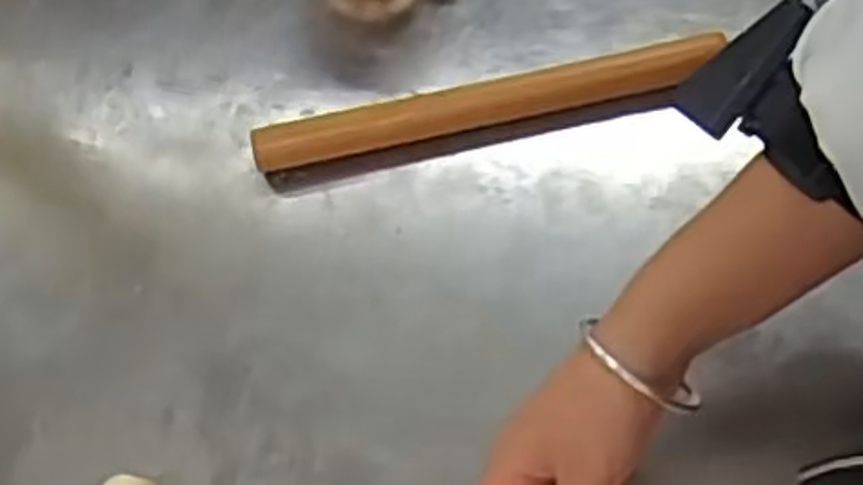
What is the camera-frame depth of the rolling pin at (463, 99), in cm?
64.0
